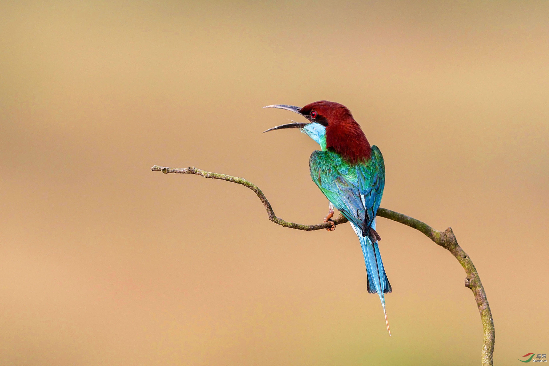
> The bird seen at (x=346, y=178) width in mm? Tell me briefly.
The true width of the bird seen at (x=346, y=178) is 63mm.
> Could you estimate how far the bird seen at (x=346, y=178) is from the camera in mm? Tell me briefly.
Seen from the camera, the bird seen at (x=346, y=178) lies at a depth of 576mm.
